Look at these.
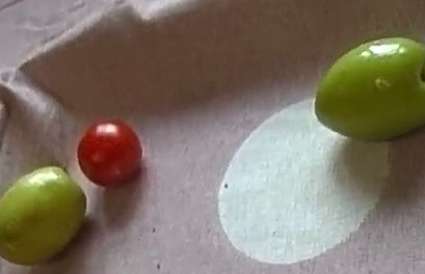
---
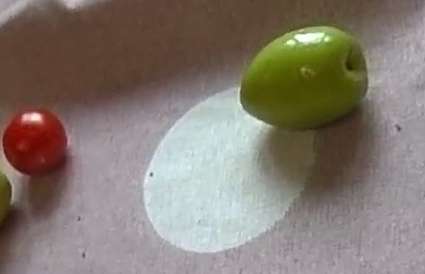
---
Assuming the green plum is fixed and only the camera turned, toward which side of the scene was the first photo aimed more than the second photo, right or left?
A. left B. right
A. left
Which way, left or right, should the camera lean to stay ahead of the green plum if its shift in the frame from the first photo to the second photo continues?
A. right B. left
B. left
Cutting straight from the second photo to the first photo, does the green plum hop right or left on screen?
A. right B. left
A. right
